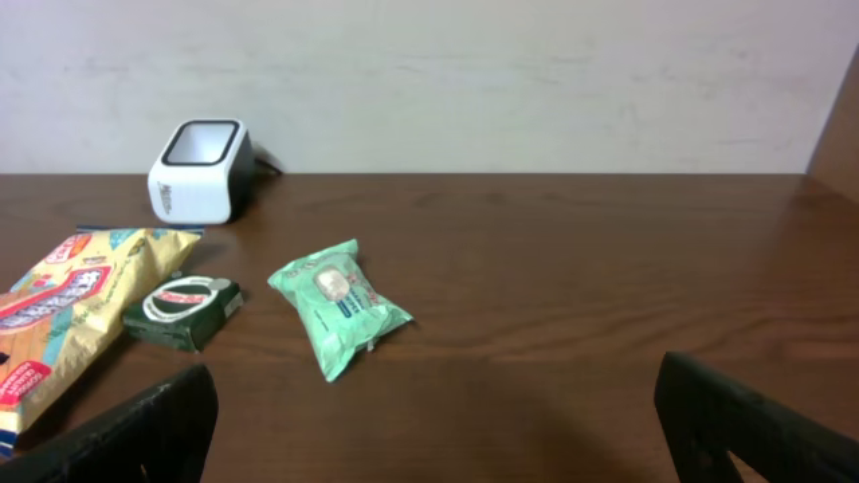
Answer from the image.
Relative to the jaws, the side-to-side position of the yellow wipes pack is 26.7 centimetres left.
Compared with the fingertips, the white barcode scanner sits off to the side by 24.0 centimetres left.
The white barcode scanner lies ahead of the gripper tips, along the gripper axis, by 37.3 centimetres.
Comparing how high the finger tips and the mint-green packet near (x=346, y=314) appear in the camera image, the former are lower.
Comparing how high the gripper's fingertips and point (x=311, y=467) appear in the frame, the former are higher.
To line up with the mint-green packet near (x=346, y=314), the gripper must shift left.
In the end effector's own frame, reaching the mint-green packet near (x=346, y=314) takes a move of 5.8 centimetres left, 10.8 centimetres down and 19.1 centimetres forward.
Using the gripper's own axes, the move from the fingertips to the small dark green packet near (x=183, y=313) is 18.2 centimetres left, 11.2 centimetres down and 19.7 centimetres forward.
